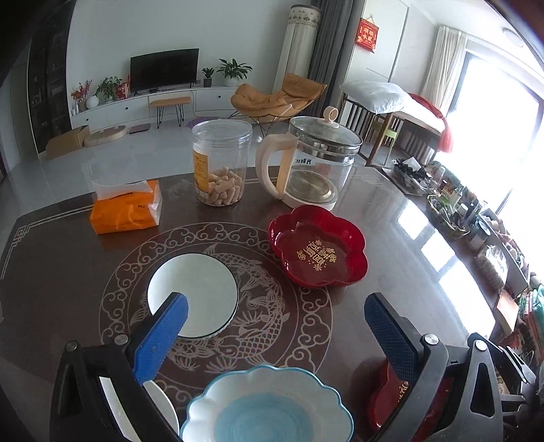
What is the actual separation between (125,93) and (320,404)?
9.725 feet

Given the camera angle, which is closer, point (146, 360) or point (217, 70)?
point (146, 360)

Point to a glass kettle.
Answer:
[313, 163]

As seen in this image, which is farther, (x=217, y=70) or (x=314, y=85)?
(x=217, y=70)

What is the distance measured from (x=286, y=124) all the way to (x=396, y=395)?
2667 millimetres

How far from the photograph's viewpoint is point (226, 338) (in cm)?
24.9

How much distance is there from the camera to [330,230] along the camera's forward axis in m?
0.405

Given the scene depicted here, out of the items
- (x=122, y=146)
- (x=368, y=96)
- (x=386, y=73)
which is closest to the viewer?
(x=368, y=96)

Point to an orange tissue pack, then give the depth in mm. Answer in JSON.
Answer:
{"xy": [125, 207], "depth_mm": 310}

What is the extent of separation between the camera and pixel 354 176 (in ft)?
2.075

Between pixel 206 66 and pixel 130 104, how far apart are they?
102.5 cm

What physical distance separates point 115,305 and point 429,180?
128.4 centimetres

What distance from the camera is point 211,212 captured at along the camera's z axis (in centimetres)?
40.7

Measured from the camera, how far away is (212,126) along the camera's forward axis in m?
0.348

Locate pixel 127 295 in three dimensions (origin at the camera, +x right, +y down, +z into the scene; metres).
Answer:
(-0.227, 0.094, 0.254)

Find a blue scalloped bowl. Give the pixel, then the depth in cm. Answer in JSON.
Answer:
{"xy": [267, 408], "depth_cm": 18.5}

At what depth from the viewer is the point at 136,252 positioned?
30.9cm

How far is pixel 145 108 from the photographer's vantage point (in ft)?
5.953

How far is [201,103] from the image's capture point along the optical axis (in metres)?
2.085

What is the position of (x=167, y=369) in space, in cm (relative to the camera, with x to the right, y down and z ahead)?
(-13.8, 17.3, 20.0)
